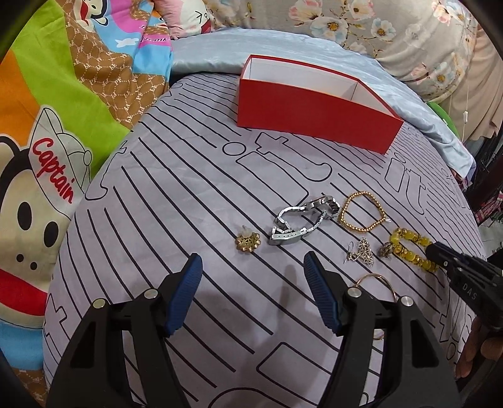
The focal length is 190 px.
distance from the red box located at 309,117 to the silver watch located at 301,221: 5.2 inches
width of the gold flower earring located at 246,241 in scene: 0.7 inches
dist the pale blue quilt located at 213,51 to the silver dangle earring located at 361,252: 20.6 inches
